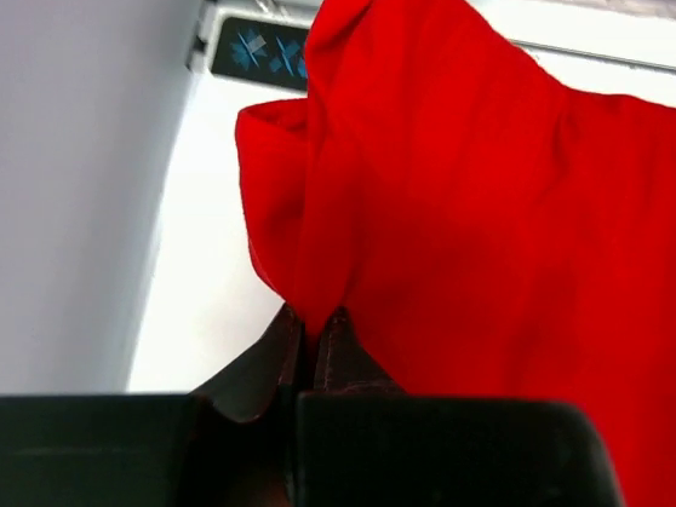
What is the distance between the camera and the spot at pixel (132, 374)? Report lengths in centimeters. The depth is 27.6 cm.
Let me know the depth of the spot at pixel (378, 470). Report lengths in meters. That's 0.031 m.
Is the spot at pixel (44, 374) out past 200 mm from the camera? Yes
